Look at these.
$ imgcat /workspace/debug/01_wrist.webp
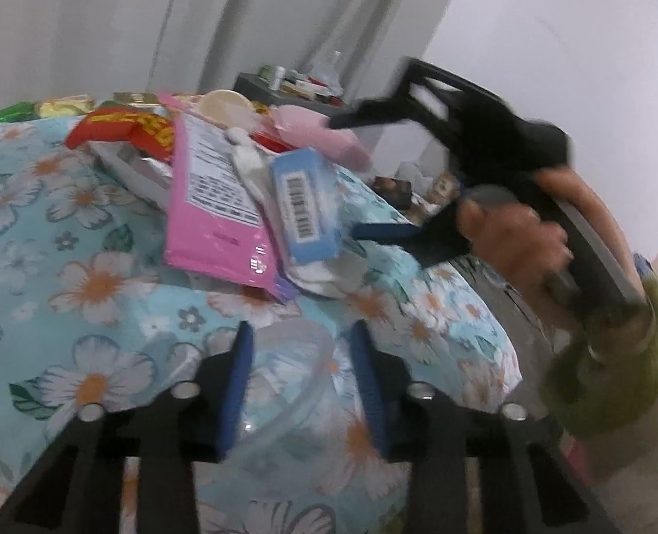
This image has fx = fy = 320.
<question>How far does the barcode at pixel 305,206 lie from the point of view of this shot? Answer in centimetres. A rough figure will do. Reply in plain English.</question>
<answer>It's roughly 20 centimeters from the lens.</answer>
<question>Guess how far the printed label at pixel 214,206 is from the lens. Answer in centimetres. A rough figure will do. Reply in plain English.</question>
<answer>18 centimeters from the camera.</answer>
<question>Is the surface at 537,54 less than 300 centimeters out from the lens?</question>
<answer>yes</answer>
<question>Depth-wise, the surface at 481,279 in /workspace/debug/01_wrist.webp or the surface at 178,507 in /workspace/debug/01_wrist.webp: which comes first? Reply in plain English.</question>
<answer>The surface at 178,507 in /workspace/debug/01_wrist.webp is nearer the lens.</answer>
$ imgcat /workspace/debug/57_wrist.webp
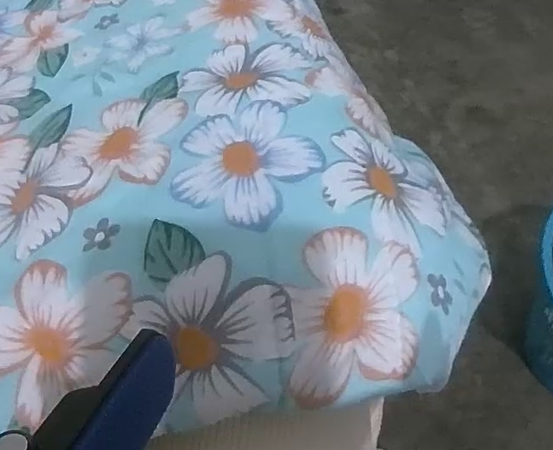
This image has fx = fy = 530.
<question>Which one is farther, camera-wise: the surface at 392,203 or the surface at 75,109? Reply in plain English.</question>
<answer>I'd go with the surface at 75,109.</answer>
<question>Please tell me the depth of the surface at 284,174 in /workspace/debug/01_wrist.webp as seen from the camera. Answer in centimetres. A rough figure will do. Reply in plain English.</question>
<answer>Depth: 20 centimeters.</answer>
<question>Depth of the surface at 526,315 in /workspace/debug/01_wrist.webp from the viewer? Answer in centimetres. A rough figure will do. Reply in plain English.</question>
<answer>Looks like 154 centimeters.</answer>
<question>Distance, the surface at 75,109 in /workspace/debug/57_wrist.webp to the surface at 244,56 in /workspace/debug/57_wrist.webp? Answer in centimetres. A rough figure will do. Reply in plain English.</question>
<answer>10 centimeters</answer>
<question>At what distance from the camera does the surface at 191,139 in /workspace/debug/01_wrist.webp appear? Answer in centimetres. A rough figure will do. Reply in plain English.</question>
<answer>19 centimeters.</answer>
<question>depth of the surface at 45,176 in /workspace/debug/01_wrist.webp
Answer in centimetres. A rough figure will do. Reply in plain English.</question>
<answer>Roughly 20 centimeters from the viewpoint.</answer>
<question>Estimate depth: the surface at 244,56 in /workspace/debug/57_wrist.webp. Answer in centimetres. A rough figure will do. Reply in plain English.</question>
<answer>About 28 centimeters.</answer>
